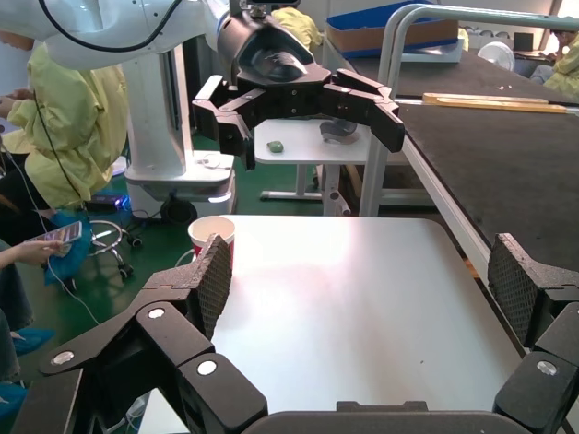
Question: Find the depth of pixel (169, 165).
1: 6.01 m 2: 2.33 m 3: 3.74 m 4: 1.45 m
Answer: 2

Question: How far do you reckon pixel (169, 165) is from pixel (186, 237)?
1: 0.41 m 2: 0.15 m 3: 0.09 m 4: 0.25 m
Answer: 1

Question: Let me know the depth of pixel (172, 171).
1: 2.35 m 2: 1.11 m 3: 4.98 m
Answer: 1

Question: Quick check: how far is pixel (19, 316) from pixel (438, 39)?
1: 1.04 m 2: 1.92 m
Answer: 2

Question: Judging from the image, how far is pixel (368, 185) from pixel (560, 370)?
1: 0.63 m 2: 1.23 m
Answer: 2

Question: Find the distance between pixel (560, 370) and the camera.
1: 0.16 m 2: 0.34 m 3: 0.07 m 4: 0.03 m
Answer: 3

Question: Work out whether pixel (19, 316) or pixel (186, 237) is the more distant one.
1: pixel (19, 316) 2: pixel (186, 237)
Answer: 2

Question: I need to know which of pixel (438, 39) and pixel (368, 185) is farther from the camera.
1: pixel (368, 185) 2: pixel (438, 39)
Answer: 2

